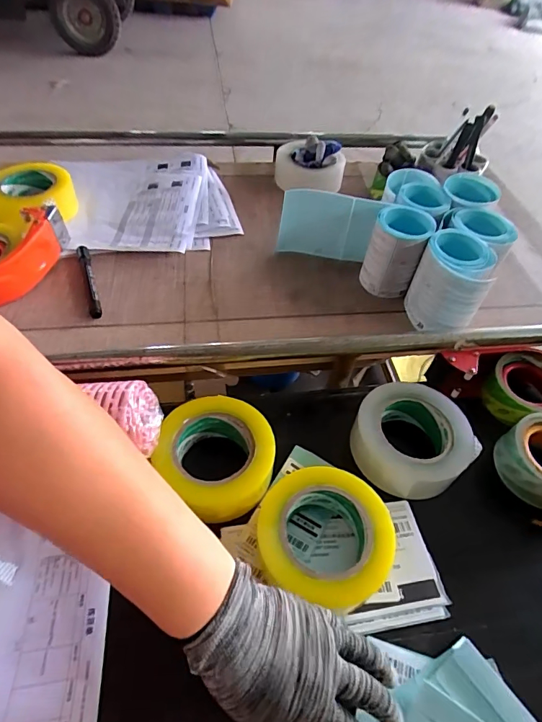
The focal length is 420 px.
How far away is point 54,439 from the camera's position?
24.3 cm

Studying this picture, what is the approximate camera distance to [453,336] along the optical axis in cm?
52.2

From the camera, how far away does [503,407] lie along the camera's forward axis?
52.3 centimetres

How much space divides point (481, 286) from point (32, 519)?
20.05 inches

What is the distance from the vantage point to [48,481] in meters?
0.247

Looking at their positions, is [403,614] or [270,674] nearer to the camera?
[270,674]

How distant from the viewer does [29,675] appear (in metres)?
0.341

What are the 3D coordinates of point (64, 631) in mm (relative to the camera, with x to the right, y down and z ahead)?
(-175, 229, 360)

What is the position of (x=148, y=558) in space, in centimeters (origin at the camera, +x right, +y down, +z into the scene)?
(-7.7, 12.4, 26.7)

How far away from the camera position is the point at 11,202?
64.0 centimetres

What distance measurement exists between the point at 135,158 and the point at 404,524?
799 millimetres

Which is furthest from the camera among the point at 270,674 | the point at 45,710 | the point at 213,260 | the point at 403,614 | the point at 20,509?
the point at 213,260

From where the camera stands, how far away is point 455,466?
43.2 cm

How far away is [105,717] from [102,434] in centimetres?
24.2

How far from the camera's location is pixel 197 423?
467mm

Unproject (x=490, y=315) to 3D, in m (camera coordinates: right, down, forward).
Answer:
(0.315, -0.065, 0.610)

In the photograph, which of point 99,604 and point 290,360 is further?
point 290,360

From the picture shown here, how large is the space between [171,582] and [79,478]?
0.294 ft

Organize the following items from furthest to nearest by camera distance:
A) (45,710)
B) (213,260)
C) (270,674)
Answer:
(213,260)
(45,710)
(270,674)

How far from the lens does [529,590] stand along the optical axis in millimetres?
413

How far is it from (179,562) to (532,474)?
37.0 cm

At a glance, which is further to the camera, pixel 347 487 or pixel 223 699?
pixel 347 487

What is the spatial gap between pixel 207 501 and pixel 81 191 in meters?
0.607
